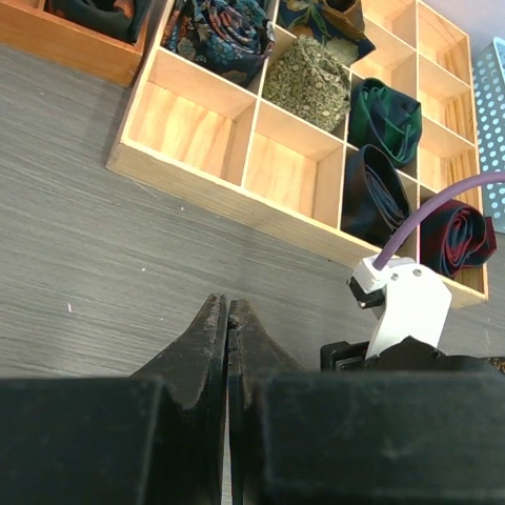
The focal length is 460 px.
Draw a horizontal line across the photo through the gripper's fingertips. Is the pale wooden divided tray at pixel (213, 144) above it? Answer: Yes.
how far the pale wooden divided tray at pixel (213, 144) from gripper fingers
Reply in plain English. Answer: The pale wooden divided tray at pixel (213, 144) sits 34 centimeters from the gripper's fingertips.
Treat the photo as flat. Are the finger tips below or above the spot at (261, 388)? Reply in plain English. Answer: The finger tips appear above the spot at (261, 388) in the photo.
